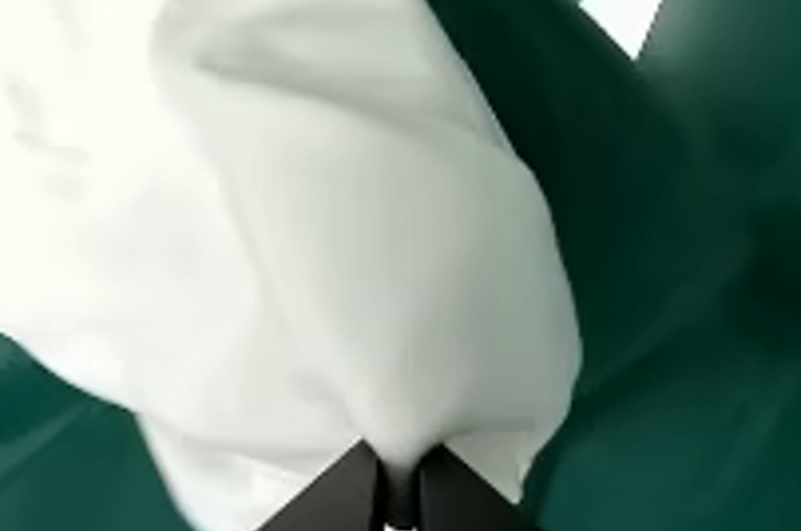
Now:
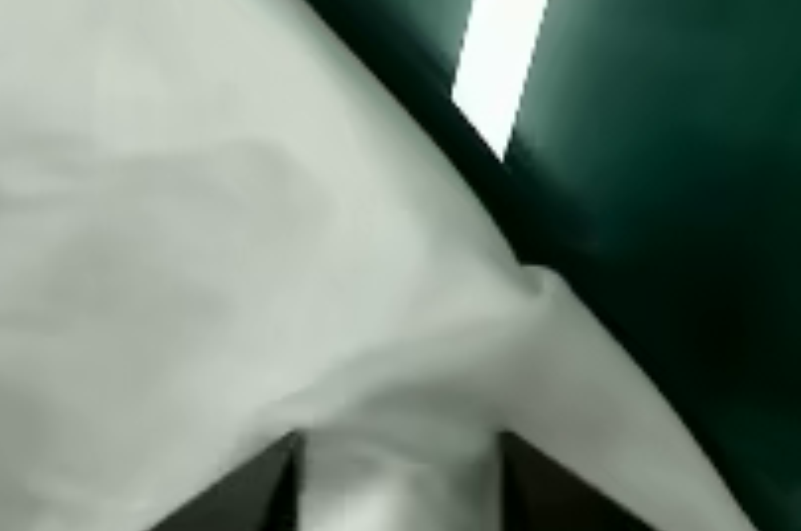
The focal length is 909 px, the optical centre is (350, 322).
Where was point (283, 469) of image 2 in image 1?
on the gripper
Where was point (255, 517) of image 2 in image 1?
on the gripper
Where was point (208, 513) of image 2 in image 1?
on the gripper
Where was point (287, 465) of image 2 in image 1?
on the gripper
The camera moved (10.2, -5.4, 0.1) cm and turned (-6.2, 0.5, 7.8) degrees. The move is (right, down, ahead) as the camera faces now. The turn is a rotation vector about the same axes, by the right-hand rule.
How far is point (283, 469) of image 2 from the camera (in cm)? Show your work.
Same point in image 1: it moves with the camera, so can't triangulate
Depth ~ 14.7 cm
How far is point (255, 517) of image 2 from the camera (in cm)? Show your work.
Same point in image 1: it moves with the camera, so can't triangulate
Depth ~ 12.9 cm
